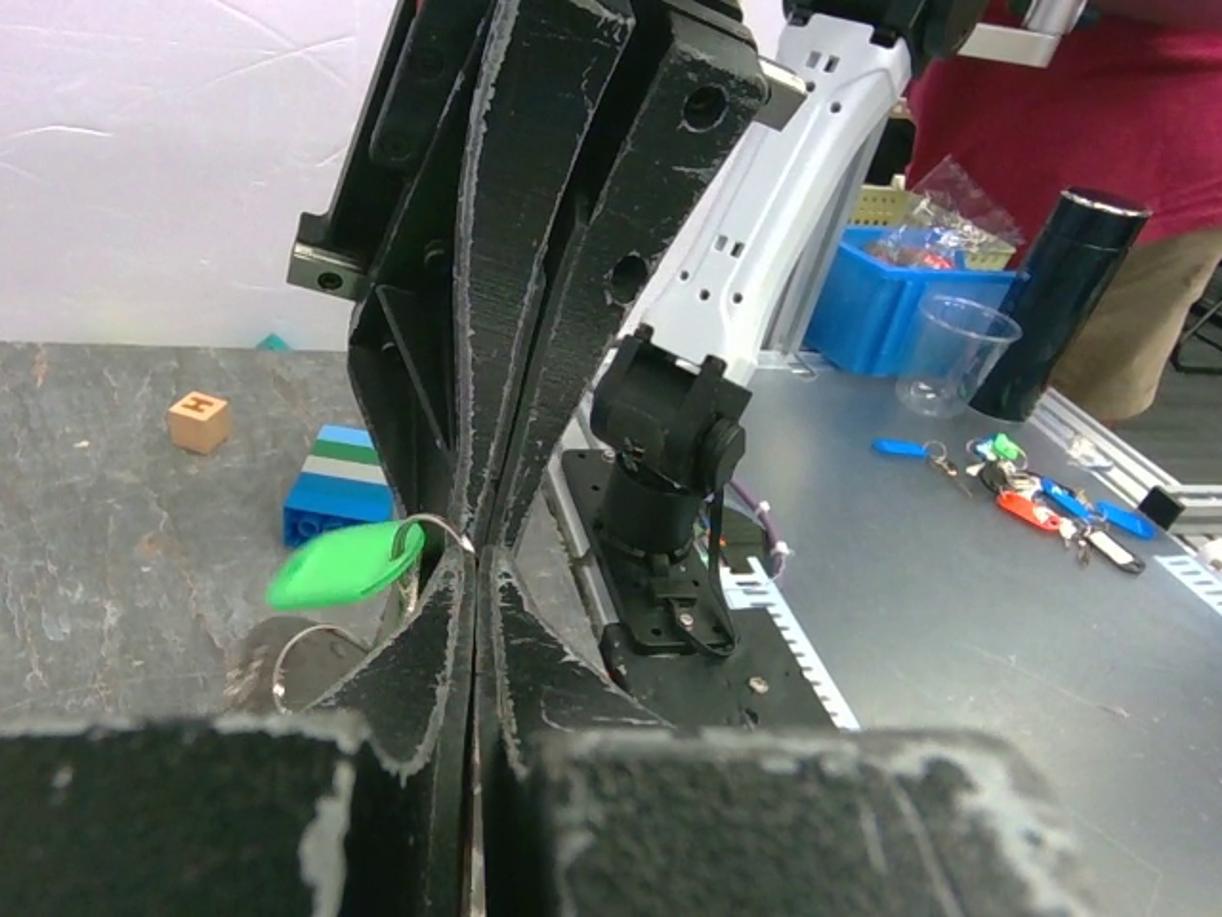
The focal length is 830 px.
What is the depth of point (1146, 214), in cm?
68.5
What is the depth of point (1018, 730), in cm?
47.5
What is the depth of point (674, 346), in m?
0.469
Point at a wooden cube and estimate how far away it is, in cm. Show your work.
Position in the image: (197, 419)
Endpoints: (168, 423), (230, 423)
Span in the image = 230 − 168 = 62 px
Physical span ≈ 4.2 cm
Depth = focal length × physical span ÷ span in the image = 830 × 4.2 ÷ 62 = 56.2 cm
